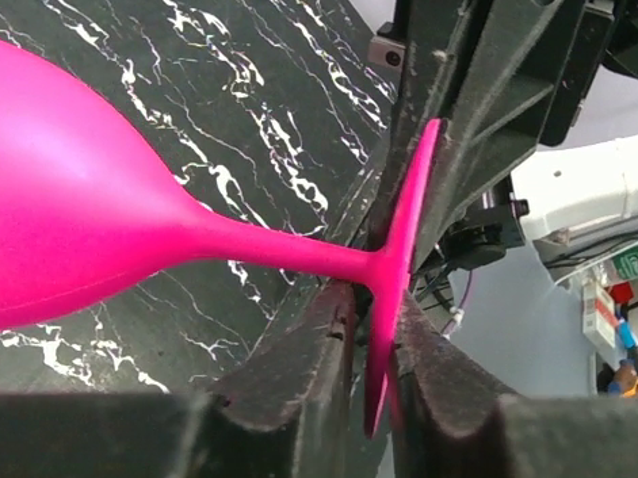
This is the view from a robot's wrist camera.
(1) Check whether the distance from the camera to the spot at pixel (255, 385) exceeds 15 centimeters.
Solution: No
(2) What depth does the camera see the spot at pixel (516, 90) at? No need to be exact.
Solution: Around 17 centimeters
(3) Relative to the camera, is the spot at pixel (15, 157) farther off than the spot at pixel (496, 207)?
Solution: No
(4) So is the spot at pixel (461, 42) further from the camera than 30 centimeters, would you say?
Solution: No
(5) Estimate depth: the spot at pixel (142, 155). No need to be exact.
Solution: Around 14 centimeters
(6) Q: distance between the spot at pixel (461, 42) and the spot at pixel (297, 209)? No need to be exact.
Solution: Around 37 centimeters
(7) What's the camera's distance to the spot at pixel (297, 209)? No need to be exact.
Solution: Around 51 centimeters
